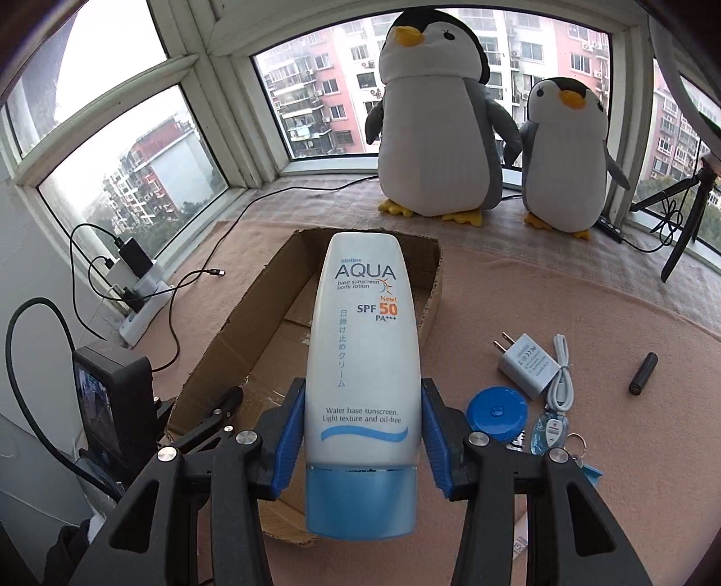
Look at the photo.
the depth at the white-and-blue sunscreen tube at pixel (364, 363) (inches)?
4.0 inches.

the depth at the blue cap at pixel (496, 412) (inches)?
7.3 inches.

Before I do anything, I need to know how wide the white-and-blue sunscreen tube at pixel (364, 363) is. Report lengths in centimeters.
4.4 centimeters.

